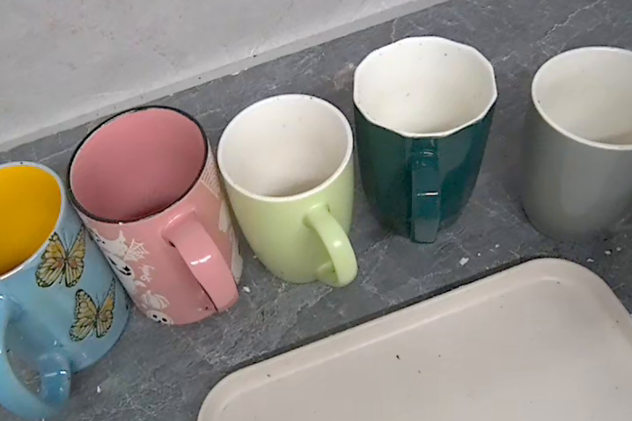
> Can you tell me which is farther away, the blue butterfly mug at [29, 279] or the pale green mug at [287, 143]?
The pale green mug
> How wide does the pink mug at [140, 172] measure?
3.0 inches
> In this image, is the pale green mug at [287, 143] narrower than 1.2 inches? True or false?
False
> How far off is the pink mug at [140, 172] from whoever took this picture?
15.2 inches
